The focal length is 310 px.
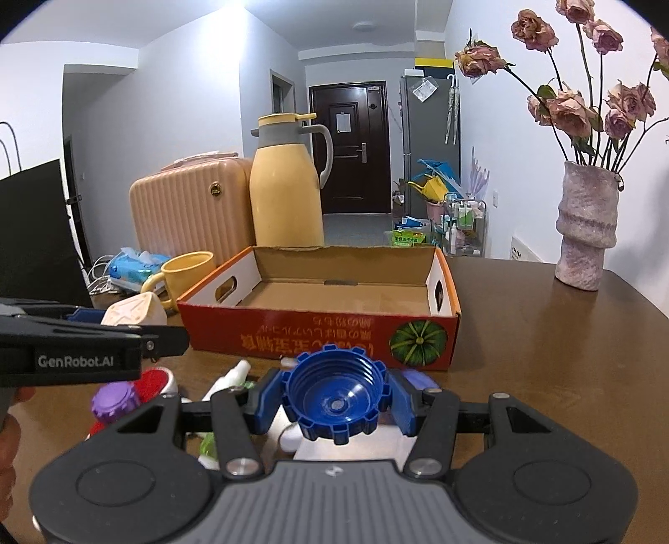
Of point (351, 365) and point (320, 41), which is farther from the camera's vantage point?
point (320, 41)

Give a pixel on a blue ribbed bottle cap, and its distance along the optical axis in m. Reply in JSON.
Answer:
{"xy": [335, 400], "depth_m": 0.136}

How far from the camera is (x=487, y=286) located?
0.51 m

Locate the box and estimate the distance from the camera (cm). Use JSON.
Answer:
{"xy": [318, 335], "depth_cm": 32.5}

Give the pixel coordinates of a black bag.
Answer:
[38, 234]

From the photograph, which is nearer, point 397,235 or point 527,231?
point 527,231

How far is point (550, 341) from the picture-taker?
34.6 centimetres

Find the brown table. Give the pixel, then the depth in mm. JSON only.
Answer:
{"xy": [565, 356], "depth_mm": 313}

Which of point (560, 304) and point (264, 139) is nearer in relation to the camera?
point (560, 304)

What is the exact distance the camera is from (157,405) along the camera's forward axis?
0.08 meters

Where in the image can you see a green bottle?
[209, 446]

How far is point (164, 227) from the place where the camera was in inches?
23.75

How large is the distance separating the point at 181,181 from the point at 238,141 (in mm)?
2387

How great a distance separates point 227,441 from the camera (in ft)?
0.21

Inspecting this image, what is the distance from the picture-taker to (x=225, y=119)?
7.933 feet

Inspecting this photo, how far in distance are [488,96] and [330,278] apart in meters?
1.90

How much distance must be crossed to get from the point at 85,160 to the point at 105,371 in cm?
465.8

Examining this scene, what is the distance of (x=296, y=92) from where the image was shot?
366.4 centimetres

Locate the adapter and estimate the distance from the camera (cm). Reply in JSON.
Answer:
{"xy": [134, 314], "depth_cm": 16.3}

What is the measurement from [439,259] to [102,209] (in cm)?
433.6

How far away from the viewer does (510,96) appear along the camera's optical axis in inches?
45.25

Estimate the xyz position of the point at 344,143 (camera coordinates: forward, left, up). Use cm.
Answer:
(433.3, -14.1, 243.6)

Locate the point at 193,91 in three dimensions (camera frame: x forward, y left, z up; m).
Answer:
(2.308, 1.400, 2.078)
